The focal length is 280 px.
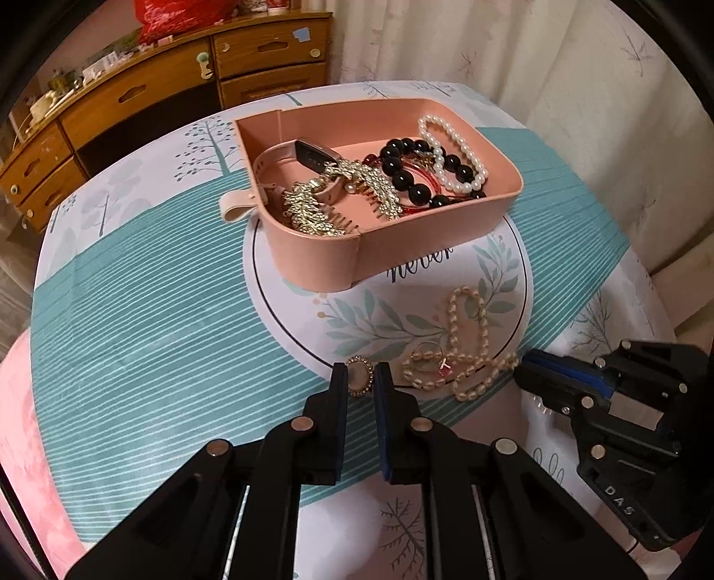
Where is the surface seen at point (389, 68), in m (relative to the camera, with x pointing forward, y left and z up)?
(0.440, -0.075, 0.521)

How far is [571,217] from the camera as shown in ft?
0.713

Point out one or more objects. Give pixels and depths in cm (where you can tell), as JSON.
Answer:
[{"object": "oval gem ring", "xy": [358, 374]}, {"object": "gold leaf hair comb", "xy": [312, 213], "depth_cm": 14.7}, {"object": "white pearl bracelet", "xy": [450, 151]}, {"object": "red stone", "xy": [430, 359], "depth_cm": 14.2}, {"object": "black bead bracelet", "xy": [406, 174]}, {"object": "wooden dresser", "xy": [134, 94]}]

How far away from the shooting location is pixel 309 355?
13.8cm

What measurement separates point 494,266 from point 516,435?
0.370 ft

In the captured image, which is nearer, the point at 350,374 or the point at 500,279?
the point at 350,374

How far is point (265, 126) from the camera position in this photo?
16.0 centimetres

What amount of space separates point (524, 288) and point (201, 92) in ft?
2.902

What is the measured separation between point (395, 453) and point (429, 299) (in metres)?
0.102

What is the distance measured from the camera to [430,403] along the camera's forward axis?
0.133 meters

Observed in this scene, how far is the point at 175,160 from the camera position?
19.3cm

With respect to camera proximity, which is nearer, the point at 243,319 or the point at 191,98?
the point at 243,319

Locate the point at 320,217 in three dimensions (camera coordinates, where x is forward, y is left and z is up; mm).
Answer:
(147, 20, 47)

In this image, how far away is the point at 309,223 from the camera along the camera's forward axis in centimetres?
14.8

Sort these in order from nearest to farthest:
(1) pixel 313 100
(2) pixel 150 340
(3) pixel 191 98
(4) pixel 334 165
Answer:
(2) pixel 150 340, (4) pixel 334 165, (1) pixel 313 100, (3) pixel 191 98

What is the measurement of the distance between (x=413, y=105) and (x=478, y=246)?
0.448ft

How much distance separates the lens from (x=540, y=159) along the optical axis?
25.8cm

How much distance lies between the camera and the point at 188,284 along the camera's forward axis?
146 mm
